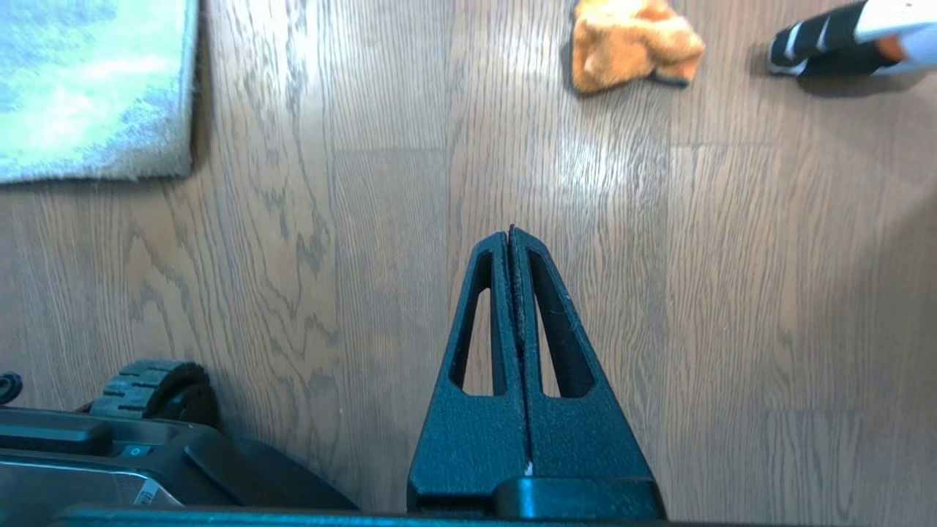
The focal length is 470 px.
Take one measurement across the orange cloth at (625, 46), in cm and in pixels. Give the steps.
Physical span: about 13.9 cm
Edge pixels: (573, 46), (704, 46)
Span in pixels = 704 - 573 = 131 px
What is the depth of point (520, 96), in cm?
51.8
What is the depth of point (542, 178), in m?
0.527
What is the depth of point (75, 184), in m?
0.537
